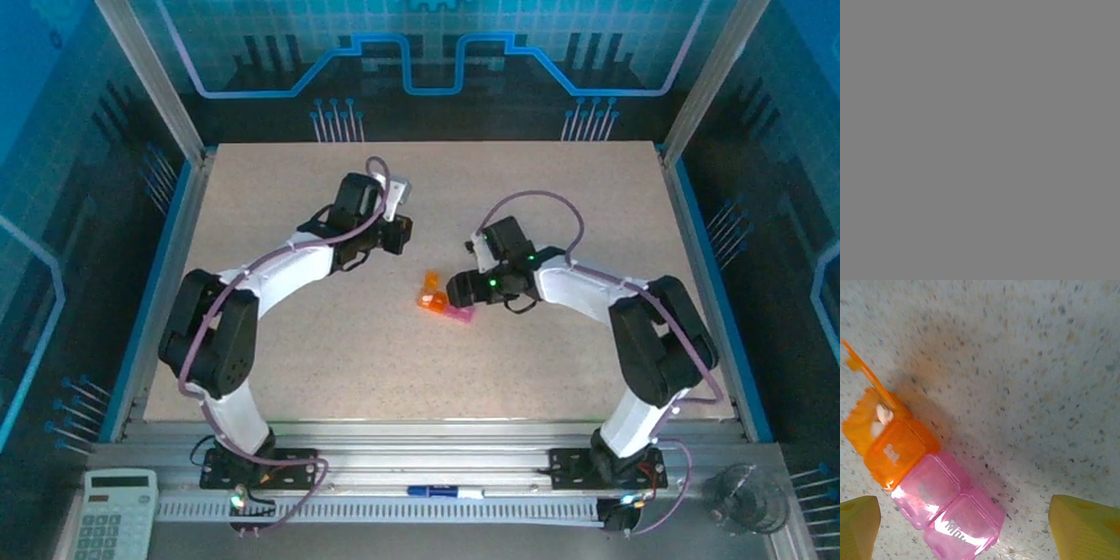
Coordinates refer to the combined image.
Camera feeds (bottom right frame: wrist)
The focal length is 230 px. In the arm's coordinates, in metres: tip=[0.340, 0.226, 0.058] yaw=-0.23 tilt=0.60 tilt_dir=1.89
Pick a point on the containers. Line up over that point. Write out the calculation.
Containers: pixel (931, 484)
Where the gripper would land: (989, 482)
Error right in the picture ≈ -0.028 m
Error up in the picture ≈ 0.002 m
Picture right, in the arm's axes = (cos(yaw), sin(yaw)) = (cos(-0.23), sin(-0.23)) = (0.974, -0.228)
Picture up, in the arm's axes = (-sin(yaw), cos(yaw)) = (0.228, 0.974)
Move = error right × picture right + error up × picture up = -0.028 × (0.974, -0.228) + 0.002 × (0.228, 0.974) = (-0.027, 0.008) m
New position = tip + move = (0.340, 0.226) + (-0.027, 0.008) = (0.313, 0.234) m
Distance to move = √((-0.027)² + 0.008²) = 0.028 m
Lined up before the move (within 0.02 m)? 0.028 ≥ 0.02, so no
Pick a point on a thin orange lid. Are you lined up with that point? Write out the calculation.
Thin orange lid: pixel (863, 370)
Where the gripper would land: (989, 482)
Error right in the picture ≈ -0.045 m
Error up in the picture ≈ 0.059 m
Picture right, in the arm's axes = (cos(yaw), sin(yaw)) = (cos(-0.23), sin(-0.23)) = (0.974, -0.228)
Picture up, in the arm's axes = (-sin(yaw), cos(yaw)) = (0.228, 0.974)
Move = error right × picture right + error up × picture up = -0.045 × (0.974, -0.228) + 0.059 × (0.228, 0.974) = (-0.030, 0.068) m
New position = tip + move = (0.340, 0.226) + (-0.030, 0.068) = (0.310, 0.294) m
Distance to move = √((-0.030)² + 0.068²) = 0.074 m
Lined up (within 0.02 m)? 0.074 ≥ 0.02, so no
